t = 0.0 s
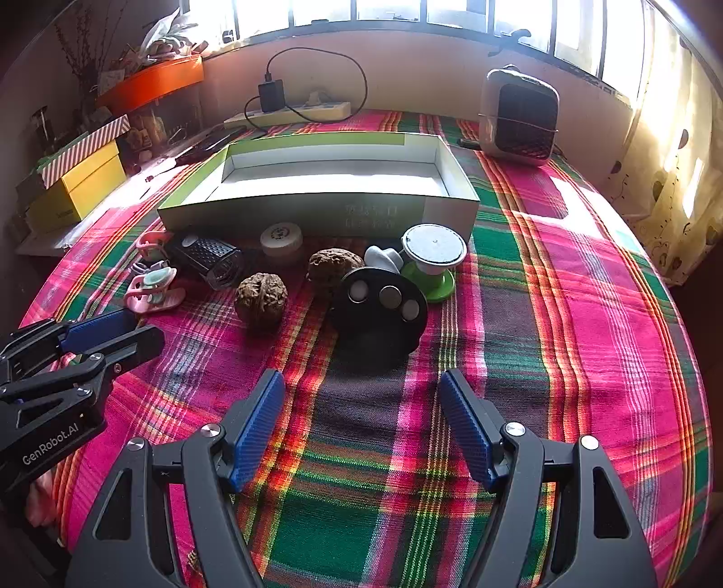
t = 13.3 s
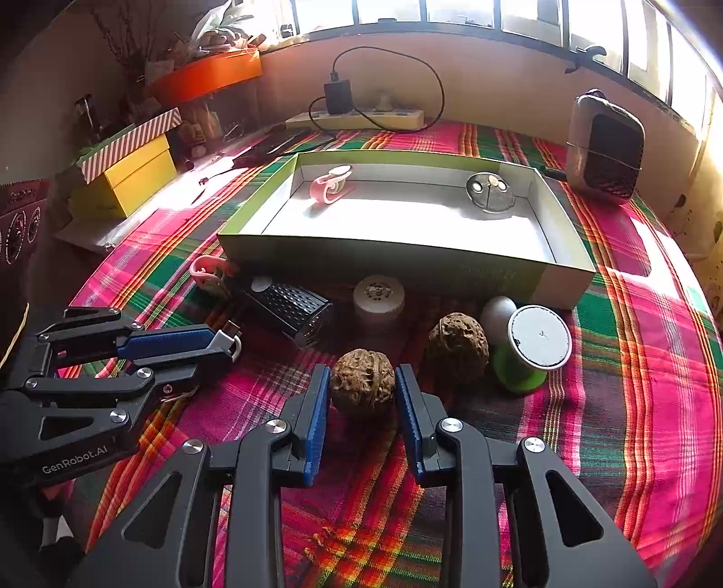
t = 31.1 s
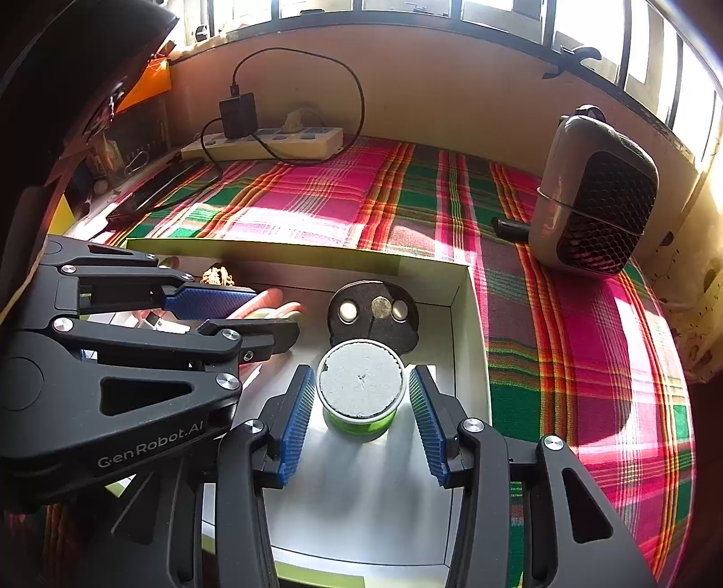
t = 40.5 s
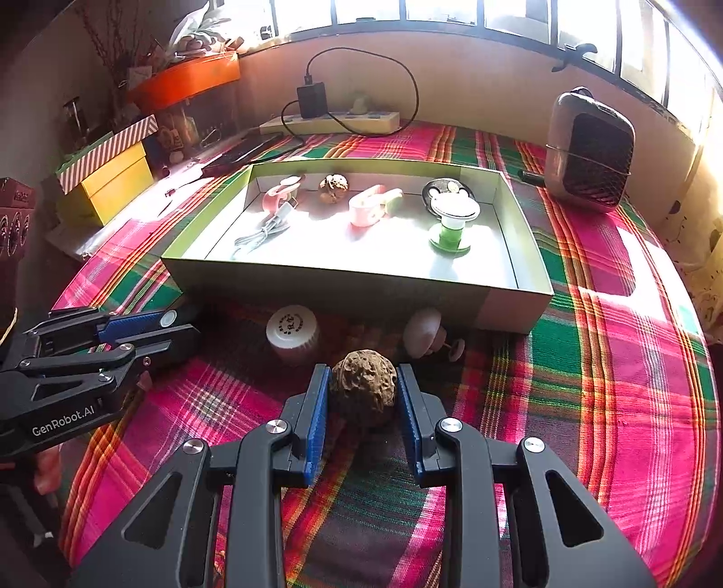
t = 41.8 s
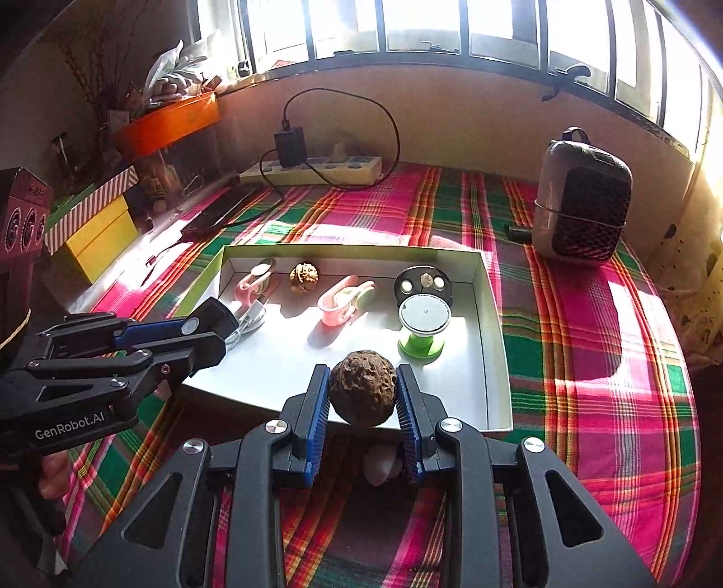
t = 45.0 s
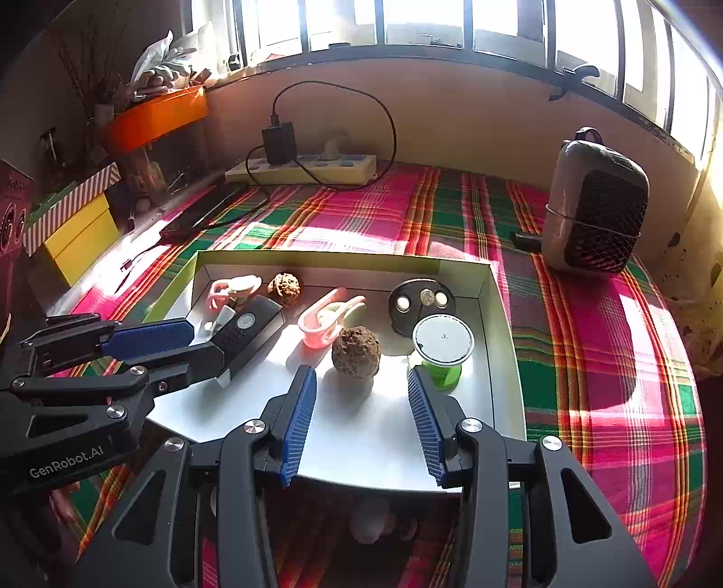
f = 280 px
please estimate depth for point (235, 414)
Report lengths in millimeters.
149
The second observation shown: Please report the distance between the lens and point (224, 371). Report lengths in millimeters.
130
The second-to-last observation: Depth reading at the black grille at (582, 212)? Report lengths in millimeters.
195
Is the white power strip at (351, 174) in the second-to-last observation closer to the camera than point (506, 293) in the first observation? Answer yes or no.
no
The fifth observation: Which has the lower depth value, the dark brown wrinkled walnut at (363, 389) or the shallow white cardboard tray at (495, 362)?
dark brown wrinkled walnut
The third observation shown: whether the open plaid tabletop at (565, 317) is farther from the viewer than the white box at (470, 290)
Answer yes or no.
yes
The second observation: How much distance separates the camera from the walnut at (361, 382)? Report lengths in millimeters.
106
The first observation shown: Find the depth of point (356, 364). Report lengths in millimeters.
131
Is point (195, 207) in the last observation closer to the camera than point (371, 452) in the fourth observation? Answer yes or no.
no
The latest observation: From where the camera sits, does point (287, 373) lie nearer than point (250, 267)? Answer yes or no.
yes
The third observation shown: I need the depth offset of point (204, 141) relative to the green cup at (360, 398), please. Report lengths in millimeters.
242
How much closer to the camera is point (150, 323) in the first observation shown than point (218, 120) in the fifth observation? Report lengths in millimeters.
319
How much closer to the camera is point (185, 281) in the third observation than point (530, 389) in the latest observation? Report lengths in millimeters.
34
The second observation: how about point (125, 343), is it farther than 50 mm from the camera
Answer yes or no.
yes
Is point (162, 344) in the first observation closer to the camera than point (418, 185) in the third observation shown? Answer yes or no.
yes
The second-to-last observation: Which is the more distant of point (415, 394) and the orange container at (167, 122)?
orange container at (167, 122)
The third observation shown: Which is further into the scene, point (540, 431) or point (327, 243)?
point (327, 243)
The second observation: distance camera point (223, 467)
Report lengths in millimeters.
63
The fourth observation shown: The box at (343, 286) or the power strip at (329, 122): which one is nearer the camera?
box
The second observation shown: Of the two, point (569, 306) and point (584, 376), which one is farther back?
point (569, 306)
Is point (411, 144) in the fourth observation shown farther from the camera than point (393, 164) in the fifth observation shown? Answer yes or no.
no
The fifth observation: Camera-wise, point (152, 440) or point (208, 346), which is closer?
point (208, 346)
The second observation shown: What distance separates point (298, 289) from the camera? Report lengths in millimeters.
148
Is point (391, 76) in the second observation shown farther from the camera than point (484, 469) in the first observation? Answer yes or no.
yes
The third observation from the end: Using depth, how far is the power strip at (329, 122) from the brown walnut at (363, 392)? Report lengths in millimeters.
455
